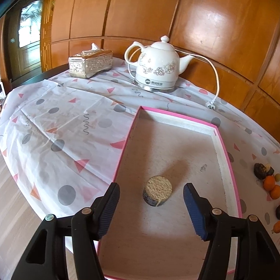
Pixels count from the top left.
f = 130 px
Input: Report the depth value at the small cylindrical block at x=158, y=190.
Output: Roughly 0.150 m
Input: camera to the point at x=242, y=145 distance pls
Output: Roughly 0.294 m
Input: Tell me the distance between the point at x=199, y=100 and the small cylindrical block at x=158, y=190.
Output: Roughly 0.391 m
Input: Is the point at x=72, y=211 nearer the camera than the point at x=199, y=100 is?
Output: Yep
